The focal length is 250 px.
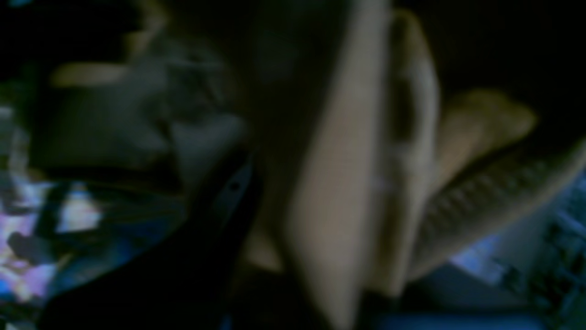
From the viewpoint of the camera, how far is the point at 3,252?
113 mm
